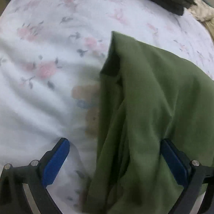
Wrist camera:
Query: How far does the camera sit from the surface at (53, 187) (inches)?
Result: 3.5 inches.
Query: Could you check which is nearer to the camera, the surface at (204, 70) or the surface at (44, 70)?
Result: The surface at (44, 70).
Query: The surface at (178, 89) is how far from the camera (inches)?
Result: 4.0 inches.
Query: What's the depth of the surface at (62, 135) in this frame (inches)?
Result: 4.1 inches.
Query: What's the depth to the surface at (170, 77) (inches)?
Result: 3.8 inches.
Query: The surface at (178, 89) to the surface at (44, 70), how far (inches)?
Result: 5.8 inches.
